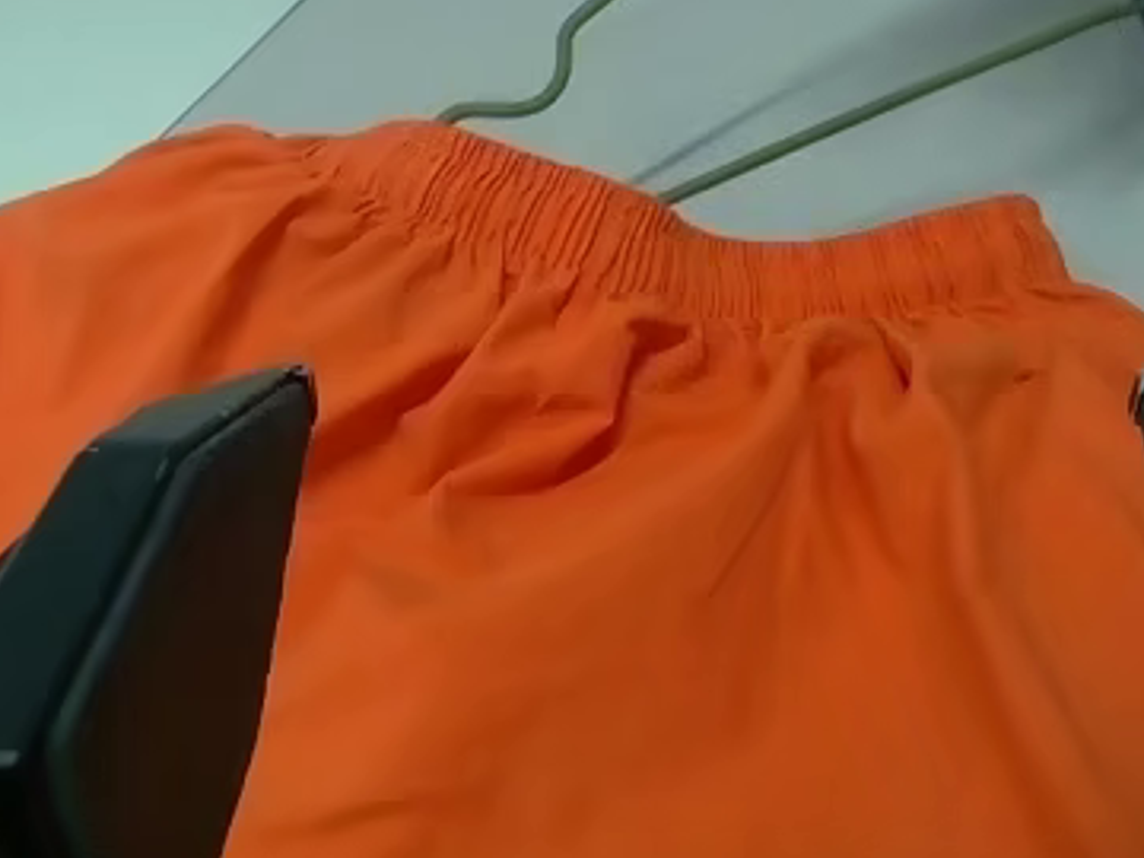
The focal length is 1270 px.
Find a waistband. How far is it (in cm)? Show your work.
Location: (548, 217)
Opposite edges: (364, 194), (1064, 282)
Size in pixels = sqrt((1064 - 364)**2 + (282 - 194)**2) = 706 px
Real size ~ 19.3 cm
Depth = focal length * real size / size in pixels = 1270 * 19.3 / 706 = 34.7 cm
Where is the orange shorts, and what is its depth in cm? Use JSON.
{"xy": [745, 675], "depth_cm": 25.2}
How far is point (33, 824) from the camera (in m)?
0.061
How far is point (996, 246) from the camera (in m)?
0.329
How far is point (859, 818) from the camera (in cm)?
22.7
